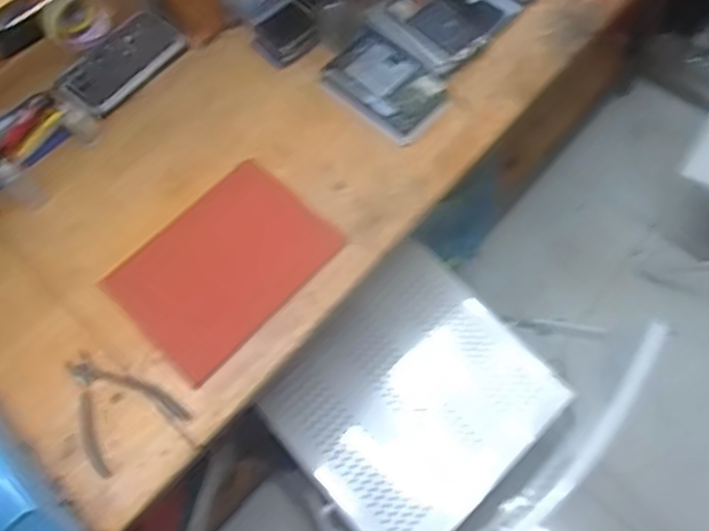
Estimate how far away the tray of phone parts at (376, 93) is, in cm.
99.8
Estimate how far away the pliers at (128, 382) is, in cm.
79.2
